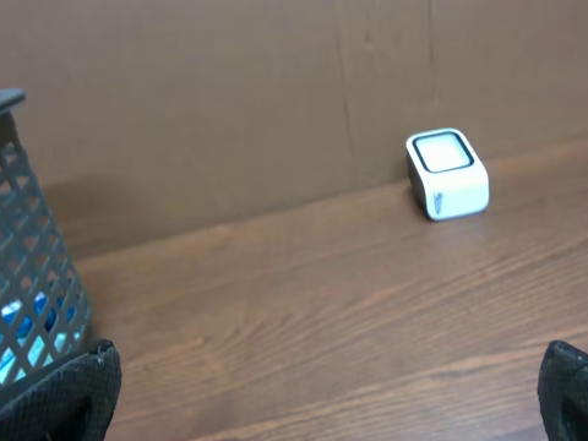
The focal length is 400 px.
(1) Would you say the spot at (584, 271) sits under 20 centimeters away from the camera?
a. Yes b. No
Solution: b. No
(2) how far between the spot at (584, 271) and the spot at (113, 208)
a. 177.3 centimeters b. 66.6 centimeters c. 108.7 centimeters d. 289.4 centimeters
Solution: b. 66.6 centimeters
(3) The spot at (113, 208) — depth?
a. 66.5 centimeters b. 38.1 centimeters c. 116.0 centimeters d. 202.5 centimeters
Solution: a. 66.5 centimeters
(4) State how much farther from the camera the spot at (289, 189) is than the spot at (315, 33).
a. 19.4 centimeters b. 10.5 centimeters
Solution: b. 10.5 centimeters
